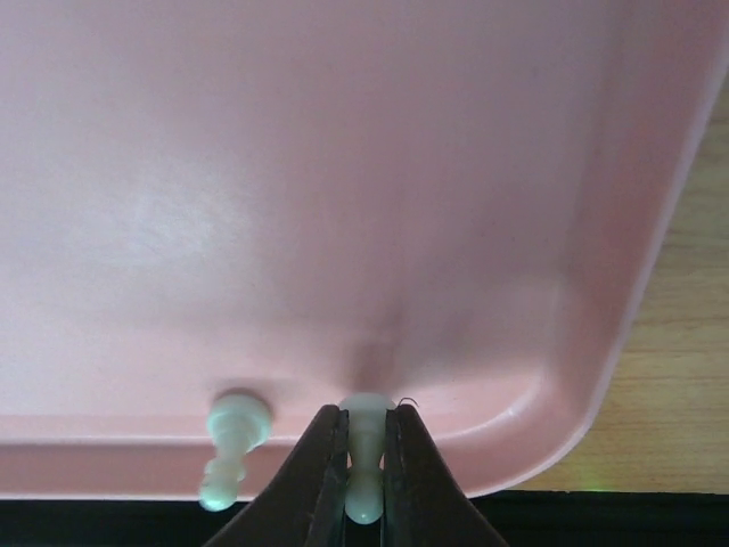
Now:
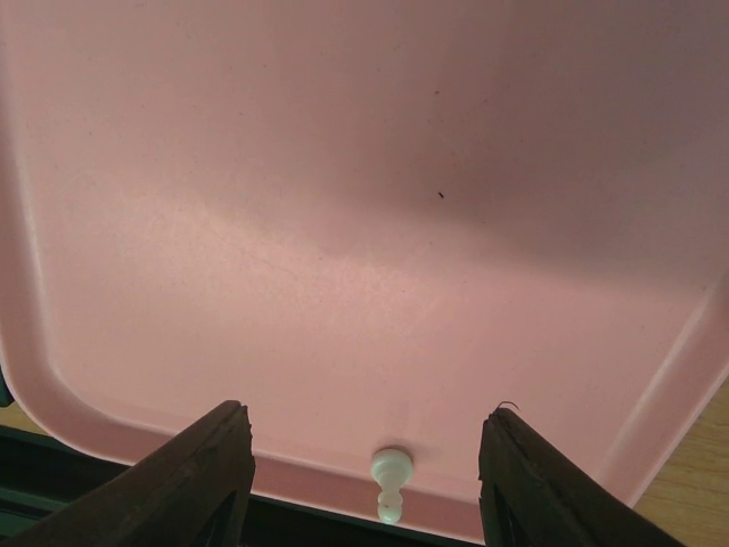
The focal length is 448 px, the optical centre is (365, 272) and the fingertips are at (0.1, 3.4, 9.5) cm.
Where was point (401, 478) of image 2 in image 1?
[247, 437]
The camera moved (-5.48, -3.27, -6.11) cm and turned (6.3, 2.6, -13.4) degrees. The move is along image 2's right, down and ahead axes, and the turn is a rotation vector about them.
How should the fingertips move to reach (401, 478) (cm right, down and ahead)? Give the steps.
Match in image 1: (247, 437)
Lens distortion: small
With the camera's turn undone = (247, 437) rotated by (-6.3, -2.6, 13.4) degrees = (176, 461)
Shift in x = 176 - 401 = -225 px
Pixels from centre = 176 - 365 = -189 px
Depth = (focal length * move right - pixels from centre * move ahead) / shift = (448 * (-5.48) - (-189) * (-6.11)) / (-225) = (-2455.04 - 1154.79) / (-225) = -3609.83 / (-225) = 16.0 cm
Right of the camera = (x - centre x) * depth / focal length = (401 - 365) * 16.0 / 448 = 1.3 cm
Down from the camera = (y - centre y) * depth / focal length = (478 - 272) * 16.0 / 448 = 7.4 cm
Offset = (right, down, depth) - fingertips = (1.3, 7.4, 16.0) - (0.1, 3.4, 9.5) = (1.2, 4.0, 6.5) cm
Between the fingers? no
